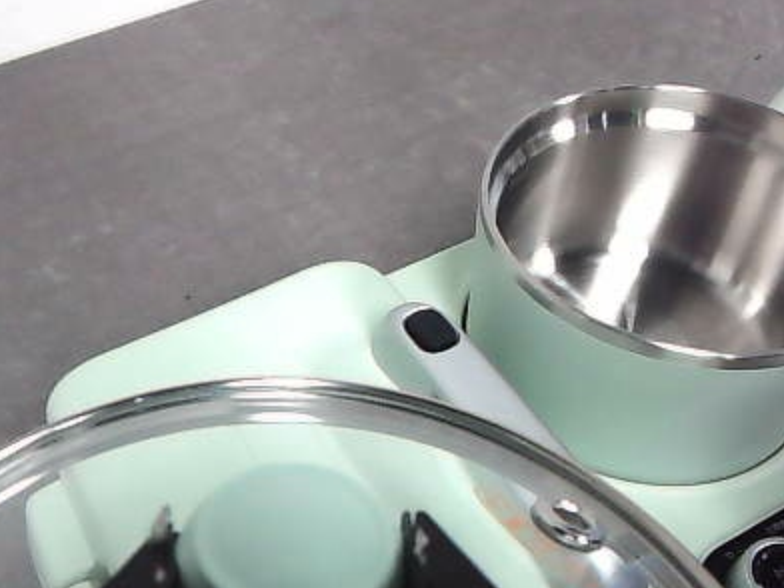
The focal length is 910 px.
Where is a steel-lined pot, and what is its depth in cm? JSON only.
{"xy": [685, 267], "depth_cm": 44.2}
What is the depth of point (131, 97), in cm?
65.5
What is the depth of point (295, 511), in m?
0.111
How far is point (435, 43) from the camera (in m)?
0.685
